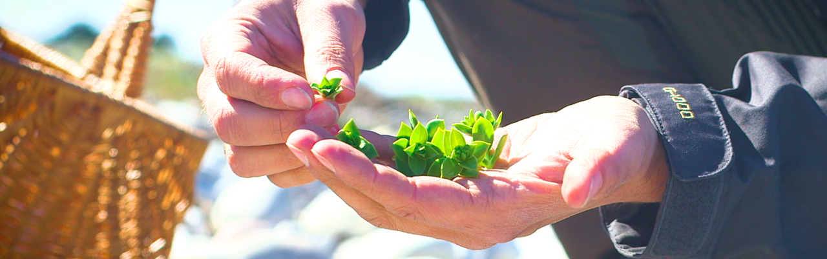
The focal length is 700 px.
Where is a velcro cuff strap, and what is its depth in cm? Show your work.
Pixel: (687, 127)
Edges: (652, 84), (720, 171)
Span in pixels = sqrt((720 - 652)^2 + (171 - 84)^2) = 110 px
Actual span: about 5.8 cm
Distance from the camera = focal length * actual span / span in pixels = 700 * 5.8 / 110 = 36.9 cm
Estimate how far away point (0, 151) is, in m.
0.494
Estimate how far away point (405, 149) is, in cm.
36.1
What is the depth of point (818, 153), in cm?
37.0
